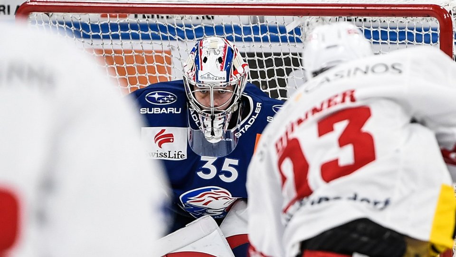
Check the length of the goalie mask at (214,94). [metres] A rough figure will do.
0.4 m
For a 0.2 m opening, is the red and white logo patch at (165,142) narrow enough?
Yes
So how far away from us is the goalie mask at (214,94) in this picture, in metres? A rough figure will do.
3.4 m
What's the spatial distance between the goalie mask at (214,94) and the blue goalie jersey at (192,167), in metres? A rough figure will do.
0.3 m
